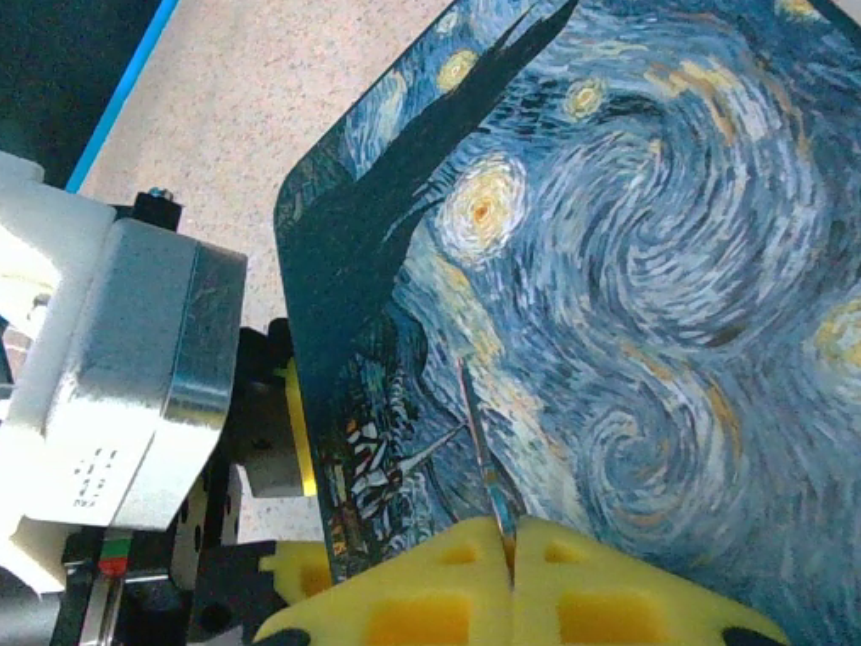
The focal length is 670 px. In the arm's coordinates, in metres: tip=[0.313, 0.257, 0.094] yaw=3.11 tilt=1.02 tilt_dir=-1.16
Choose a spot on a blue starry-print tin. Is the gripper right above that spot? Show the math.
Blue starry-print tin: at (688, 235)
Spot straight below the gripper: (544, 559)
Offset right in the image ≈ 0.029 m
Offset up in the image ≈ 0.044 m
Image right, in the arm's axes = (cos(yaw), sin(yaw)) = (cos(3.11), sin(3.11)) = (-1.000, 0.032)
Image up, in the arm's axes = (-sin(yaw), cos(yaw)) = (-0.032, -1.000)
Move = offset right × image right + offset up × image up = 0.029 × (-1.000, 0.032) + 0.044 × (-0.032, -1.000) = (-0.030, -0.043) m
Target = tip + move = (0.313, 0.257) + (-0.030, -0.043) = (0.283, 0.214) m
Distance to move = √((-0.030)² + (-0.043)²) = 0.052 m
Lined up (within 0.02 m)? 0.052 ≥ 0.02, so no
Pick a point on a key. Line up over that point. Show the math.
Key: at (476, 432)
Spot straight below the gripper: (544, 559)
Offset right in the image ≈ -0.014 m
Offset up in the image ≈ 0.021 m
Image right, in the arm's axes = (cos(yaw), sin(yaw)) = (cos(3.11), sin(3.11)) = (-1.000, 0.032)
Image up, in the arm's axes = (-sin(yaw), cos(yaw)) = (-0.032, -1.000)
Move = offset right × image right + offset up × image up = -0.014 × (-1.000, 0.032) + 0.021 × (-0.032, -1.000) = (0.013, -0.021) m
Target = tip + move = (0.313, 0.257) + (0.013, -0.021) = (0.326, 0.236) m
Distance to move = √(0.013² + (-0.021)²) = 0.025 m
Lined up to begin with (within 0.02 m)? 0.025 ≥ 0.02, so no
